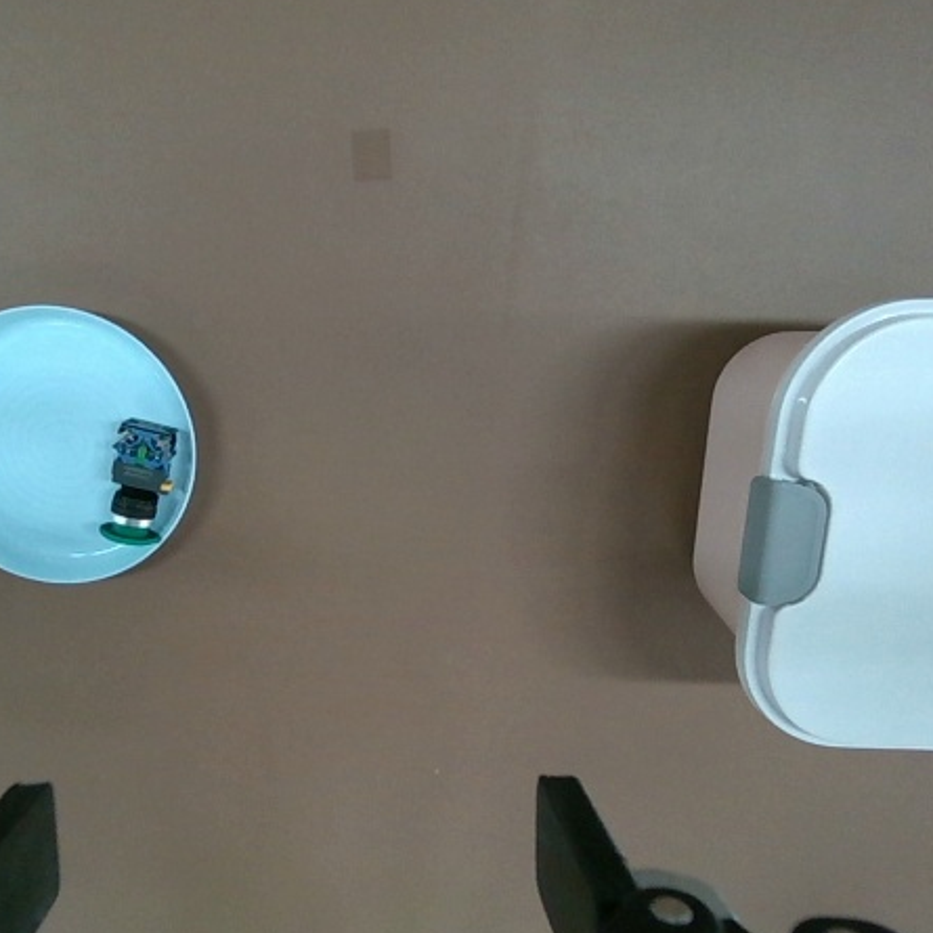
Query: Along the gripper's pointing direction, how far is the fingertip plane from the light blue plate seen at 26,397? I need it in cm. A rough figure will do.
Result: 38
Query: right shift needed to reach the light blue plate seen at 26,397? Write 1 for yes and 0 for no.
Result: 0
